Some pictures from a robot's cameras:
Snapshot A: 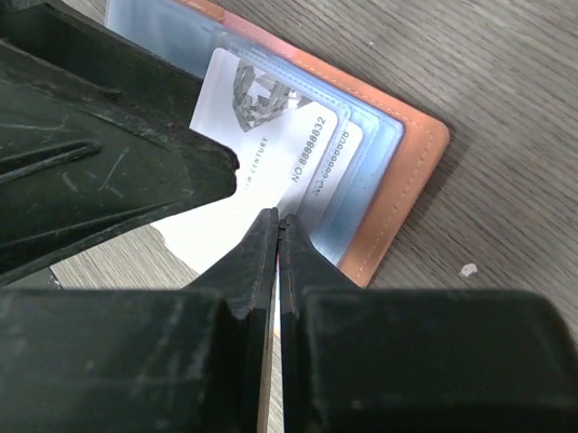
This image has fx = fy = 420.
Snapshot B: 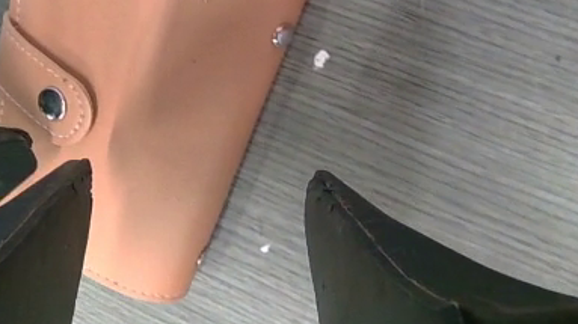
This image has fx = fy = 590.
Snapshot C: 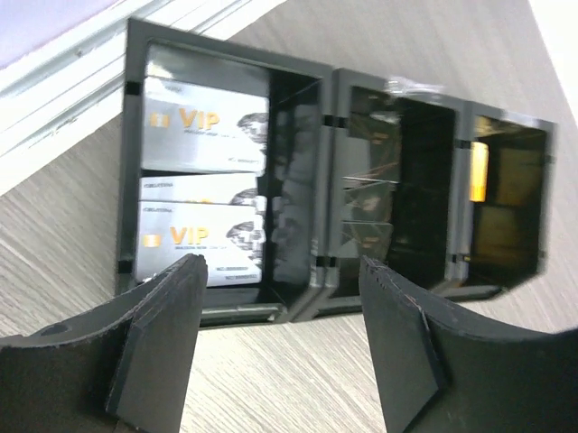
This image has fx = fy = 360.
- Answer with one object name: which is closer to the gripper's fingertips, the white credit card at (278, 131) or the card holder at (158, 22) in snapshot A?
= white credit card
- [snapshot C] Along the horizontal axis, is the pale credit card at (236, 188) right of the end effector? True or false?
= false
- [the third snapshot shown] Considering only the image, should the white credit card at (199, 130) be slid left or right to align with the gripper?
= right
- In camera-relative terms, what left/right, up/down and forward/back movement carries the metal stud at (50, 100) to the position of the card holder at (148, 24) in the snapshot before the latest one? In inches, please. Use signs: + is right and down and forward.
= [1.1, -0.7, -0.6]
